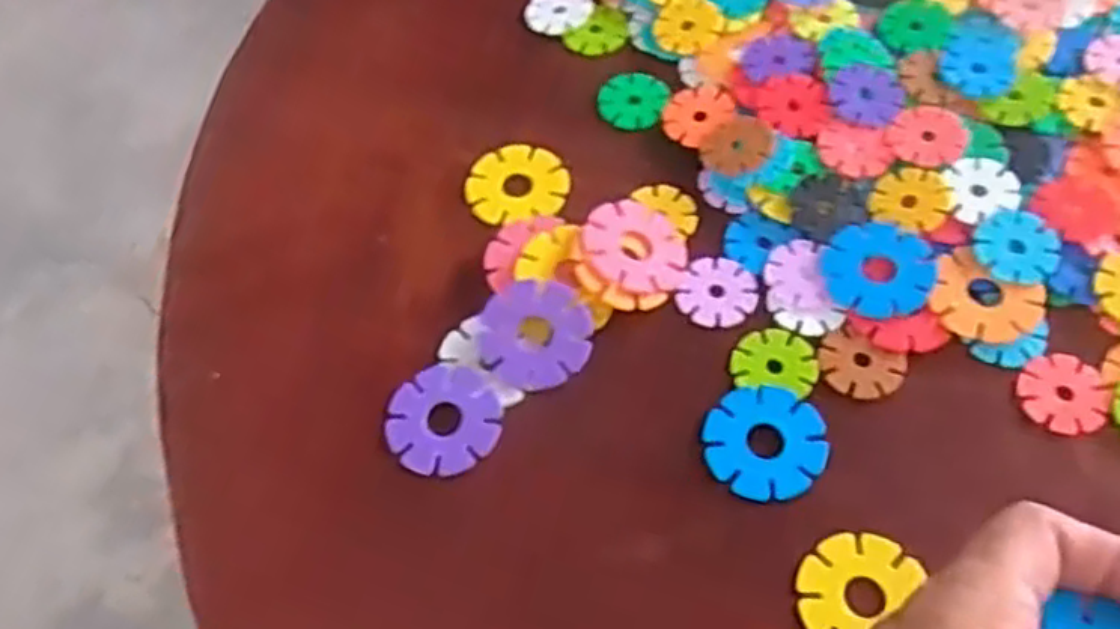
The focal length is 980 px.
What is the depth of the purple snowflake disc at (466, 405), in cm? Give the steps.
Edge pixels: (383, 426), (502, 426)
Physical size: about 4.5 cm
Size in the image = 502 - 383 = 119 px
Distance from the camera = focal length * physical size / size in the image = 980 * 4.5 / 119 = 37.1 cm
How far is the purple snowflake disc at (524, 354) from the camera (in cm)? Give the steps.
Edge pixels: (475, 336), (592, 336)
Physical size: about 4.5 cm
Size in the image = 592 - 475 = 117 px
Distance from the camera = focal length * physical size / size in the image = 980 * 4.5 / 117 = 37.7 cm
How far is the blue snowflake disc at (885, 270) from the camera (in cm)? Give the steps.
Edge pixels: (819, 270), (936, 270)
Physical size: about 4.7 cm
Size in the image = 936 - 819 = 117 px
Distance from the camera = focal length * physical size / size in the image = 980 * 4.7 / 117 = 39.4 cm
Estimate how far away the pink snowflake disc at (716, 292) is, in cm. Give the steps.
Edge pixels: (674, 295), (759, 294)
Physical size: about 3.4 cm
Size in the image = sqrt((759 - 674)^2 + (295 - 294)^2) = 85 px
Distance from the camera = focal length * physical size / size in the image = 980 * 3.4 / 85 = 39.2 cm
